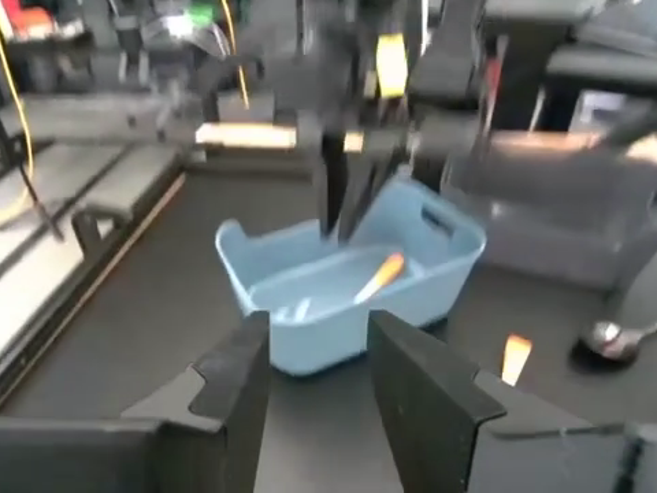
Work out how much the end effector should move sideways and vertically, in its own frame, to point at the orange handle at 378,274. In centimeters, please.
right 9.1cm; down 11.9cm
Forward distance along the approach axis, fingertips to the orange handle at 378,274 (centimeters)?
31.6cm
